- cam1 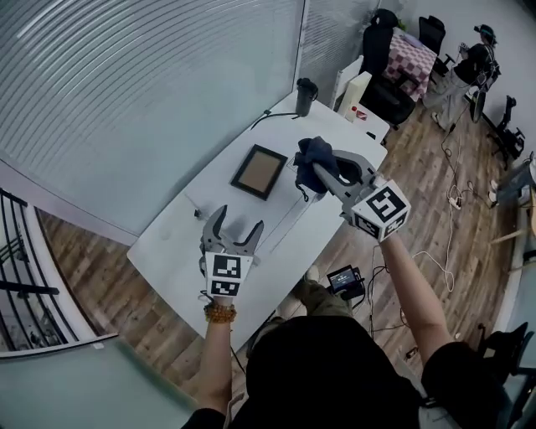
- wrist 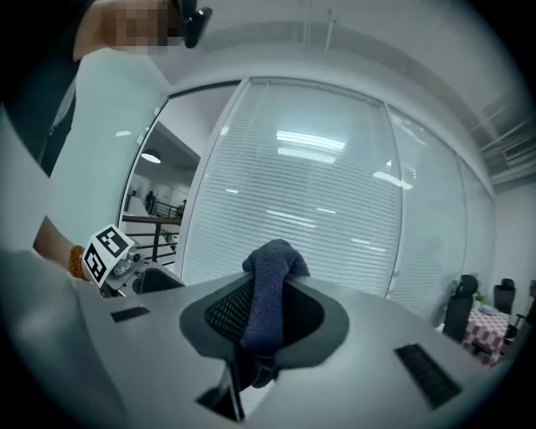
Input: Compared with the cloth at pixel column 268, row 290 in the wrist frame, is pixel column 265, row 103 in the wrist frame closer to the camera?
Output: no
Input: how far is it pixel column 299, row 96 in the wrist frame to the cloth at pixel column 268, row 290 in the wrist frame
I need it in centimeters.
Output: about 100.8 cm
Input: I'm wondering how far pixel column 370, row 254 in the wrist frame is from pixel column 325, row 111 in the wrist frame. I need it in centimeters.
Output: about 81.6 cm
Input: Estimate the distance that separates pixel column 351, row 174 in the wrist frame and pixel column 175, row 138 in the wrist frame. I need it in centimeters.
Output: about 198.2 cm
